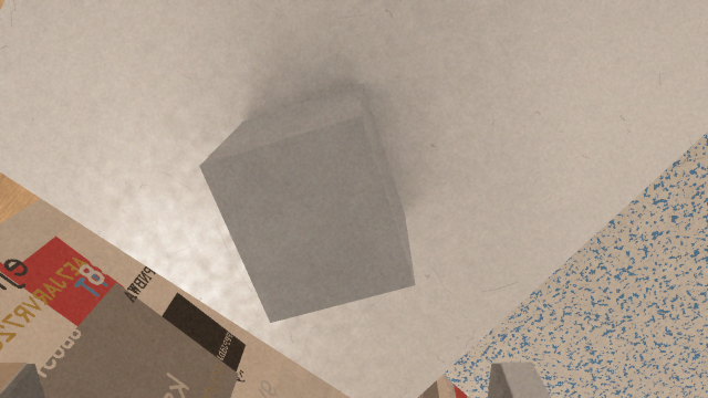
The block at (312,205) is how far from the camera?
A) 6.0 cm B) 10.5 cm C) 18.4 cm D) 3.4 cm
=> C
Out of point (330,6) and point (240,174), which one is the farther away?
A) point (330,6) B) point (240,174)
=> A
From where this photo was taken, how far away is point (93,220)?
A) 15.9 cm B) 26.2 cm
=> B
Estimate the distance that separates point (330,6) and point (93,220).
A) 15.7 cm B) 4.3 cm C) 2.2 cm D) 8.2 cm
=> A
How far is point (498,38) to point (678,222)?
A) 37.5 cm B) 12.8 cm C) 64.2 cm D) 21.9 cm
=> B
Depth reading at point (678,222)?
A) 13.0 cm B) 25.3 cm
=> B
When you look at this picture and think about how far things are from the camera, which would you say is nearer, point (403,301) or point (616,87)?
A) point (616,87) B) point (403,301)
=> A
